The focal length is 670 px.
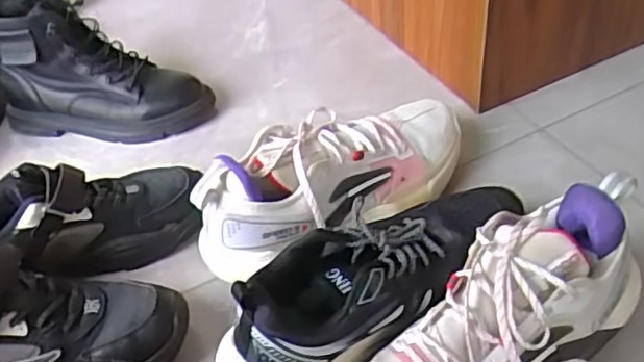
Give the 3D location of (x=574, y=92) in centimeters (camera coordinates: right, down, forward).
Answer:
(30.0, -10.6, 79.3)

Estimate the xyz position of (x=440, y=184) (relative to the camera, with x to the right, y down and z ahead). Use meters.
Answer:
(0.119, 0.004, 0.674)

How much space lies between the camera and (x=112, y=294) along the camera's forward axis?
0.57 meters

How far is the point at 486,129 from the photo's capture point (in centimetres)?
76.1

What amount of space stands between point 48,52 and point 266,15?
1.245ft

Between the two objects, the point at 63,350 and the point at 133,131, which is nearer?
the point at 63,350

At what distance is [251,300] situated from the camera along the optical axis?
47.0cm

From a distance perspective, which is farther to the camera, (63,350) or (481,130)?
(481,130)

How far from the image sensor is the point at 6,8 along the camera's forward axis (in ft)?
2.59

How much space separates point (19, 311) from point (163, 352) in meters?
0.12

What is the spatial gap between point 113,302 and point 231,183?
14.1 cm

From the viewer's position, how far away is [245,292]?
46.9cm

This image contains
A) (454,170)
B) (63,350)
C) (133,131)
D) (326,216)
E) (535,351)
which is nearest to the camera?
(535,351)

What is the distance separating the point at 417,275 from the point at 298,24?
0.57 m

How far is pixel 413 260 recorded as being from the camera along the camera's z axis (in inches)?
21.59

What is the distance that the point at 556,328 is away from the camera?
0.49 meters

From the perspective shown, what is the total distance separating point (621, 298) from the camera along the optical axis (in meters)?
0.52

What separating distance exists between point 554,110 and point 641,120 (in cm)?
9.1

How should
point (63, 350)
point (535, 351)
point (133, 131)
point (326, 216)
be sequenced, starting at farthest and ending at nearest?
point (133, 131) → point (326, 216) → point (63, 350) → point (535, 351)

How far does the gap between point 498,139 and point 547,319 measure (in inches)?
12.25

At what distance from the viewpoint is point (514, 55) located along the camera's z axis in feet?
2.55

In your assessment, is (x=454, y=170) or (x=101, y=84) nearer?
(x=454, y=170)

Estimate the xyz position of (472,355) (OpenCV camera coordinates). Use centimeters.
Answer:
(10.9, 12.6, 48.4)
